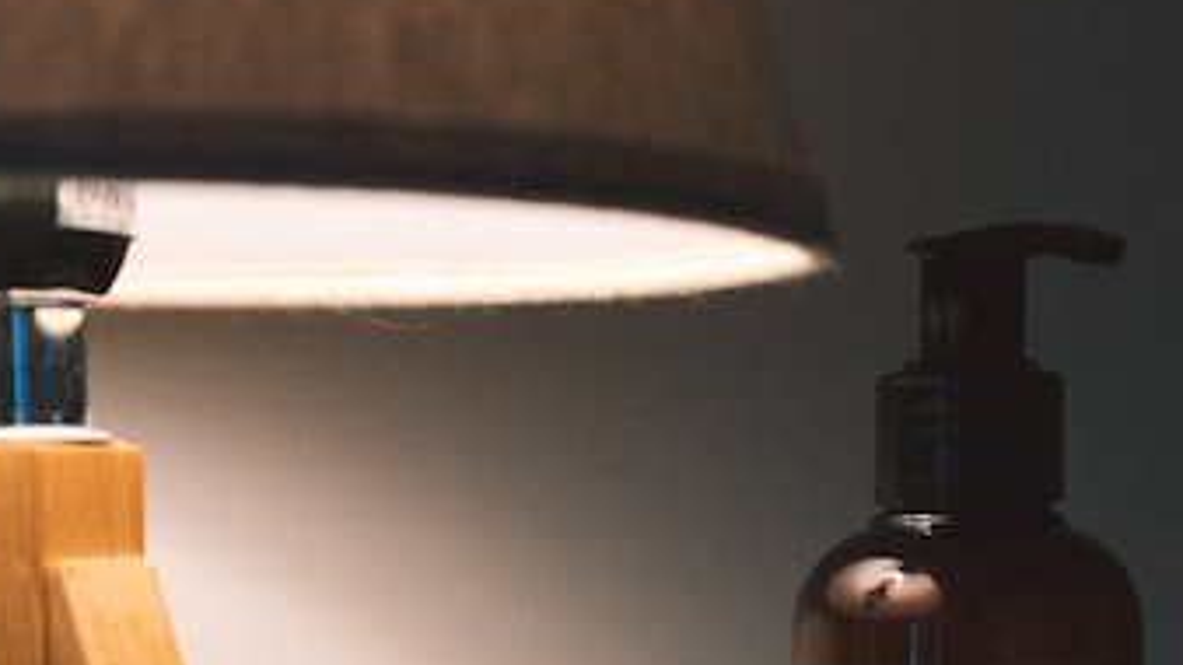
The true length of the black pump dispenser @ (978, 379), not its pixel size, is 41 mm.
